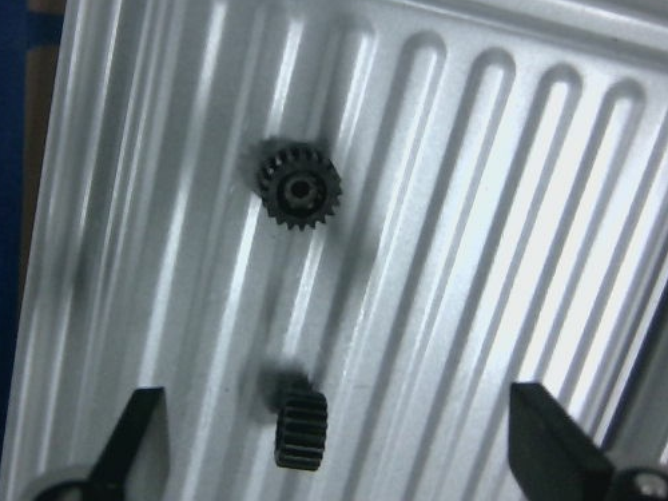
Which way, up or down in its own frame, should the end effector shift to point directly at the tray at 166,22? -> The gripper should go up.
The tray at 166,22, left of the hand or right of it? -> Looks like left.
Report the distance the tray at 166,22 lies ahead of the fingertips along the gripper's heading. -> I'd say 0.007 meters.
